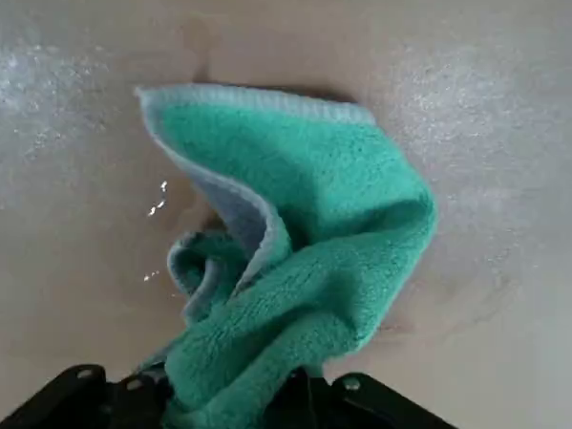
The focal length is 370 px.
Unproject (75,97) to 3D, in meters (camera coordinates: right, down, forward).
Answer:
(-0.064, -0.036, 0.111)

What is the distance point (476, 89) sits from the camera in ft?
0.371

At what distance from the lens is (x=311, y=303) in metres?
0.106

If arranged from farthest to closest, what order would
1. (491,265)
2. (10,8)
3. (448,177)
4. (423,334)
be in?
(423,334) > (491,265) > (448,177) > (10,8)

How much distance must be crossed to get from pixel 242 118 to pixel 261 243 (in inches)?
1.52

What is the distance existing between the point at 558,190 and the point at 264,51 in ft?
0.376

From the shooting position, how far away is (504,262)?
15.0 cm

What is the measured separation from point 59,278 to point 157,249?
45 millimetres

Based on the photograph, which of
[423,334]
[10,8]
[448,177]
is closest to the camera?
[10,8]

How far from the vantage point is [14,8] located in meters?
0.099

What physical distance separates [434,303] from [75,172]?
151 millimetres

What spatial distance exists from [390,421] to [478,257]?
87 mm

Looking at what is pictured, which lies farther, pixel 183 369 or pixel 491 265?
pixel 491 265

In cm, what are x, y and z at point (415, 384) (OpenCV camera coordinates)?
(6.8, 8.9, 19.3)

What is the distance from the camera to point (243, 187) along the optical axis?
0.120 m

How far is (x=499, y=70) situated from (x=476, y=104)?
11mm

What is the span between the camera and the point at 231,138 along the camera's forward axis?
0.375 ft

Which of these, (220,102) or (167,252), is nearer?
(220,102)

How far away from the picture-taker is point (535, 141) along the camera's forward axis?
0.403 ft

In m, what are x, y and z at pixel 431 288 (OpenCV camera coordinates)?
(0.061, 0.031, 0.157)

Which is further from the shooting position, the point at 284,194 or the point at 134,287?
the point at 134,287

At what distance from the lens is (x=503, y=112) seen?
0.117 meters

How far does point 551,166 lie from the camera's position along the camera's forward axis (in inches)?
5.03
